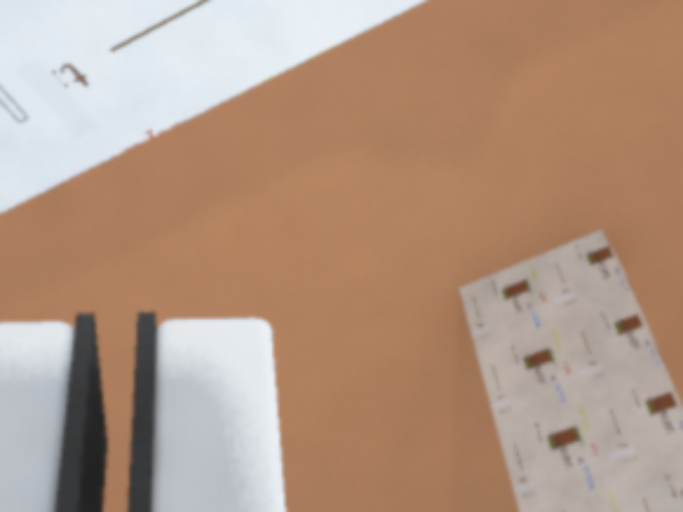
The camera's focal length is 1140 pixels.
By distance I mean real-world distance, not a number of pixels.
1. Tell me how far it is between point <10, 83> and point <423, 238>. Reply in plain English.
As the crow flies, point <10, 83> to point <423, 238> is 4.4 feet.
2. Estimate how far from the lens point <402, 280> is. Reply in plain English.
The z-distance from the camera to point <402, 280> is 6.2 feet.
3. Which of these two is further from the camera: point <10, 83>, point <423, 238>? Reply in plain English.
Between point <10, 83> and point <423, 238>, the more distant from the lens is point <423, 238>.
